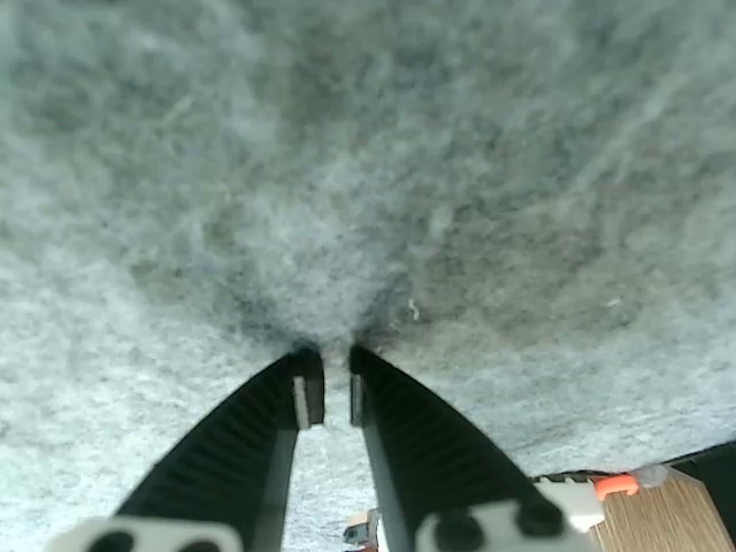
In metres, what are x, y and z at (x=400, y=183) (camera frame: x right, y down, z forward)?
(0.006, -0.017, 0.091)

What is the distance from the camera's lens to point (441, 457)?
94 millimetres

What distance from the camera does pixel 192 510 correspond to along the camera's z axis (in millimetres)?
83

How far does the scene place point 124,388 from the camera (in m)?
0.143

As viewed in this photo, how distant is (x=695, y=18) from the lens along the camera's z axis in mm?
72

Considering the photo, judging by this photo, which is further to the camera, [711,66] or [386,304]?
[386,304]

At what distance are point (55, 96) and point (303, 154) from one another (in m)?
0.035

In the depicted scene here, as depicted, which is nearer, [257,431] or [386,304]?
[257,431]

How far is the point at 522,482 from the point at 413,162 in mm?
57

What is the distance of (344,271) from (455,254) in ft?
0.079

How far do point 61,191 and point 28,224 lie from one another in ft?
0.036

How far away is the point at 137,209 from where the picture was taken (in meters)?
0.089

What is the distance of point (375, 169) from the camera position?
0.088m

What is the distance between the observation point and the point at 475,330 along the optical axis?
0.139 m

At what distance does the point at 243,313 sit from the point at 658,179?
9.0cm

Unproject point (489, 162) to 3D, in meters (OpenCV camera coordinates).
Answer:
(0.021, -0.020, 0.090)

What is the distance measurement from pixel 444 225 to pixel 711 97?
4.8cm

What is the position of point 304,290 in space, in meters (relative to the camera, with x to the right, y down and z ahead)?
(-0.014, 0.003, 0.114)

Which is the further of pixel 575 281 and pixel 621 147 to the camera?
pixel 575 281

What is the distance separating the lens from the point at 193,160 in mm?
82

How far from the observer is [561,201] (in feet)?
0.329

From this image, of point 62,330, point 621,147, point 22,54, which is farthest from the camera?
point 62,330

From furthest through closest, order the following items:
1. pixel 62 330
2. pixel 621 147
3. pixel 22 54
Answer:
pixel 62 330 → pixel 621 147 → pixel 22 54
